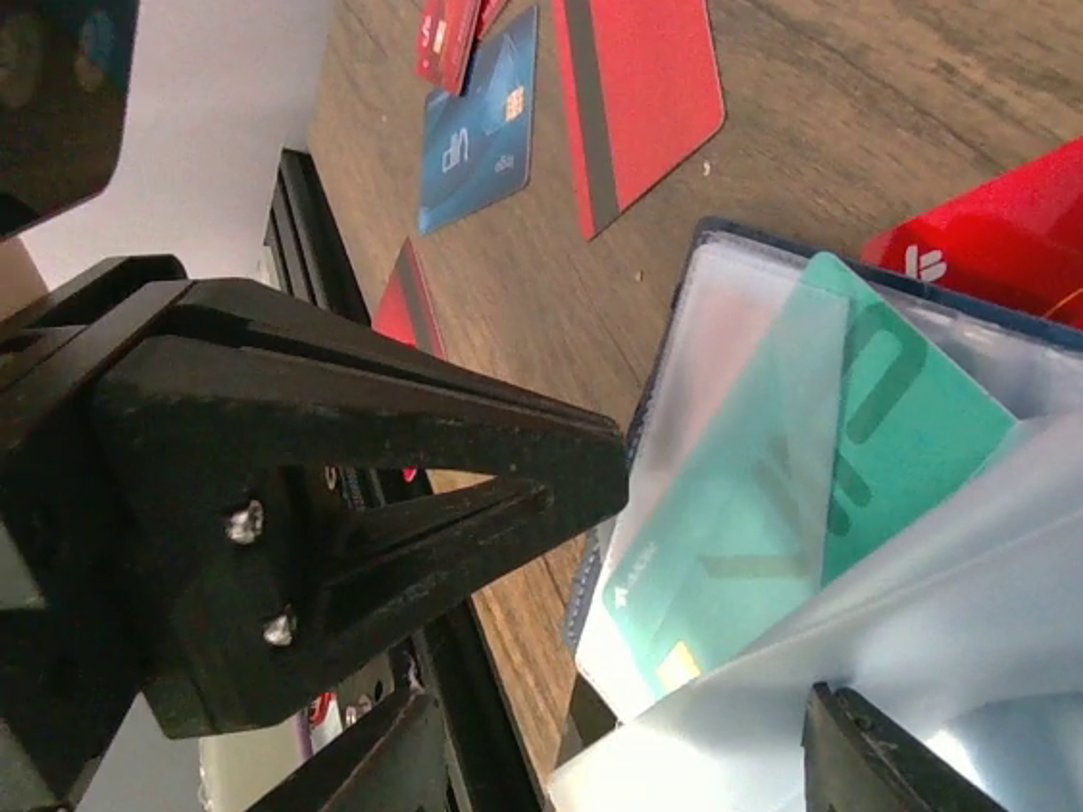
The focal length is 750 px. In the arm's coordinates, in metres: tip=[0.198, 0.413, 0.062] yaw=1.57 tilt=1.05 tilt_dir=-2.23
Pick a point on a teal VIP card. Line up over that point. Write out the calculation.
Teal VIP card: pixel (849, 428)
Going straight down, the gripper lands at: (687, 722)
Error right in the picture: about 0.013 m
Error up in the picture: about 0.041 m
Picture right, in the arm's axes = (cos(yaw), sin(yaw)) = (cos(1.57), sin(1.57)) = (0.001, 1.000)
Picture up, in the arm's axes = (-sin(yaw), cos(yaw)) = (-1.000, 0.001)
Move = error right * picture right + error up * picture up = 0.013 * (0.001, 1.000) + 0.041 * (-1.000, 0.001) = (-0.041, 0.013) m
New position = tip + move = (0.198, 0.413) + (-0.041, 0.013) = (0.157, 0.426) m
Length of the move = sqrt((-0.041)^2 + 0.013^2) = 0.043 m
Lined up before moving (within 0.02 m)? 0.043 >= 0.02, so no
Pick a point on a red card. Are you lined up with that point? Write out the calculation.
Red card: pixel (639, 66)
Going straight down, the gripper lands at: (687, 722)
Error right in the picture: about -0.050 m
Error up in the picture: about 0.138 m
Picture right, in the arm's axes = (cos(yaw), sin(yaw)) = (cos(1.57), sin(1.57)) = (0.001, 1.000)
Picture up, in the arm's axes = (-sin(yaw), cos(yaw)) = (-1.000, 0.001)
Move = error right * picture right + error up * picture up = -0.050 * (0.001, 1.000) + 0.138 * (-1.000, 0.001) = (-0.138, -0.050) m
New position = tip + move = (0.198, 0.413) + (-0.138, -0.050) = (0.060, 0.363) m
Length of the move = sqrt((-0.138)^2 + (-0.050)^2) = 0.147 m
Lined up (within 0.02 m)? 0.147 >= 0.02, so no
